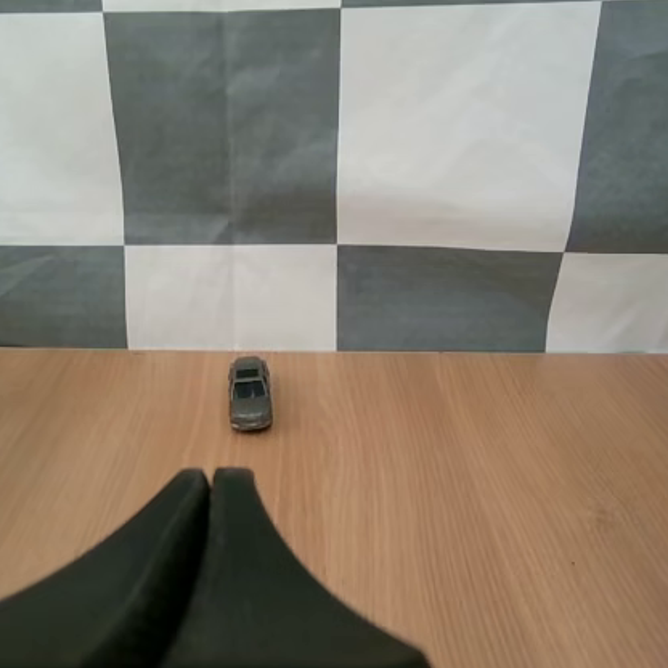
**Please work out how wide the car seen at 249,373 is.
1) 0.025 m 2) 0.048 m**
1)

